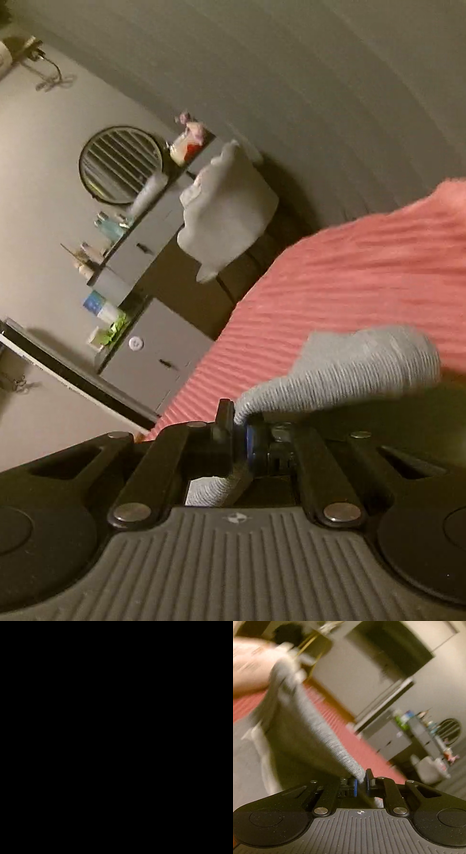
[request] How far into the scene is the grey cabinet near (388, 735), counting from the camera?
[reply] I'd estimate 1.66 meters.
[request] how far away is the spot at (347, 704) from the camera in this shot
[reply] I'd say 2.07 meters.
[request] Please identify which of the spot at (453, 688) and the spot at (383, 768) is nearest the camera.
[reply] the spot at (383, 768)
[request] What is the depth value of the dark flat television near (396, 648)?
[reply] It's roughly 1.53 meters from the lens.
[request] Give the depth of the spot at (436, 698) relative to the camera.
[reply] Estimated at 1.69 meters.
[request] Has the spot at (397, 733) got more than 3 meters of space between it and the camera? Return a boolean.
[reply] false
